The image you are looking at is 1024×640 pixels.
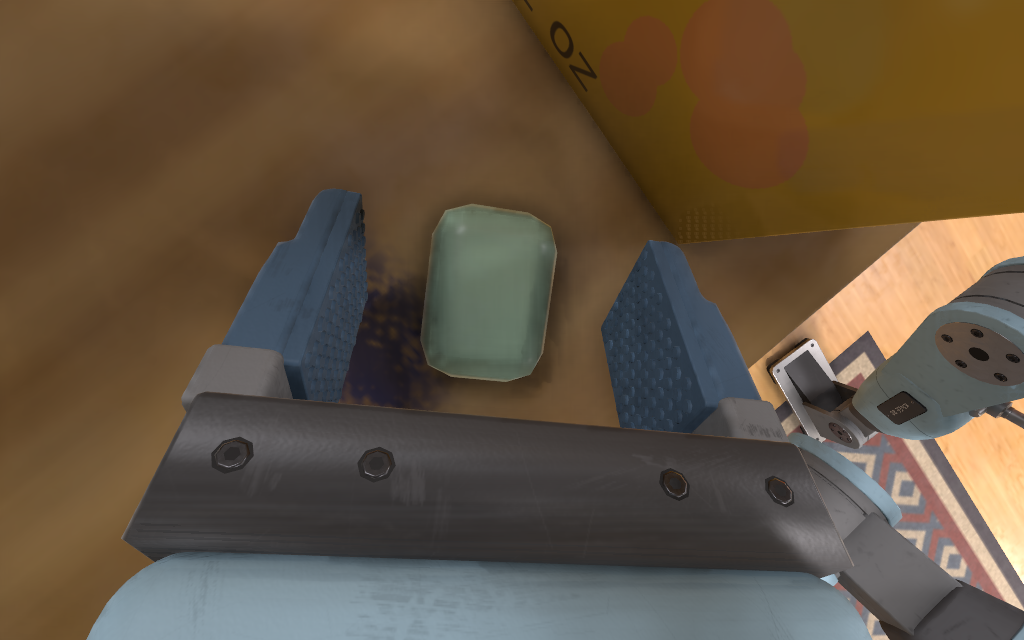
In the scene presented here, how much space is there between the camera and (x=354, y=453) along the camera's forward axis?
6.1 centimetres

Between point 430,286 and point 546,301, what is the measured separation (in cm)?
3.6

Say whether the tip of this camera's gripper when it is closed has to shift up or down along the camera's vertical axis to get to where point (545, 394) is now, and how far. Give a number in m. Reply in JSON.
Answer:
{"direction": "down", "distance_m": 0.042}

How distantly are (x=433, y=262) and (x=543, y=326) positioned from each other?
0.128 feet

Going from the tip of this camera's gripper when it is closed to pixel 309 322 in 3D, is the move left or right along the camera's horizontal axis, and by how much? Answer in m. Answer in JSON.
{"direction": "left", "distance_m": 0.033}

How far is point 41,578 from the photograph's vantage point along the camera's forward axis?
146mm

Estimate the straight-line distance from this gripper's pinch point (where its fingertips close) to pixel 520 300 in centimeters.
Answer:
1.1

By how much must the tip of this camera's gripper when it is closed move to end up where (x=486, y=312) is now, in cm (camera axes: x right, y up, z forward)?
(-0.4, -1.2, 0.3)

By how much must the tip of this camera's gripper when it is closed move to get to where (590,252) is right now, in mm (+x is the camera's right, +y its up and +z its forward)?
(32, 10, 30)

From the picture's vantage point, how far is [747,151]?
0.10m

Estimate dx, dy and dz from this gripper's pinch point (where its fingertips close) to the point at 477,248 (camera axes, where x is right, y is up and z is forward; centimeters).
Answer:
(-0.6, 0.6, 0.1)

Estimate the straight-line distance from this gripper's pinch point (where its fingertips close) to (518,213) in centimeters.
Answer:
2.1

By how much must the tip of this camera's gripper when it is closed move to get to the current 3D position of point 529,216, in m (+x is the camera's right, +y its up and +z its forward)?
(0.009, 0.017, 0.009)

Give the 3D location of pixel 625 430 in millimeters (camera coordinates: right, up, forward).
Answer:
(18, -18, 72)

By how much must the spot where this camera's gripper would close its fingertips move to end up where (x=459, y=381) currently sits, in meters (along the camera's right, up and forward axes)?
(-0.015, -0.036, 0.029)

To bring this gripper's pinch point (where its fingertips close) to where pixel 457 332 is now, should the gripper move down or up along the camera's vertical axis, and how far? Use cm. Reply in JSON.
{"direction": "down", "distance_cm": 1.8}

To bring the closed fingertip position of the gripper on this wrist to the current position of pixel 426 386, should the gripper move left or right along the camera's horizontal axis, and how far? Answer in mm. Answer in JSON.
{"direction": "left", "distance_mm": 26}

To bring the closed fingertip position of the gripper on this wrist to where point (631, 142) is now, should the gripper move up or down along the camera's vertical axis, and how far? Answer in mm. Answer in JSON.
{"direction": "up", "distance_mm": 42}

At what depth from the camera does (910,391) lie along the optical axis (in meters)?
0.68

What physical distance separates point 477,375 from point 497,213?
0.05 m
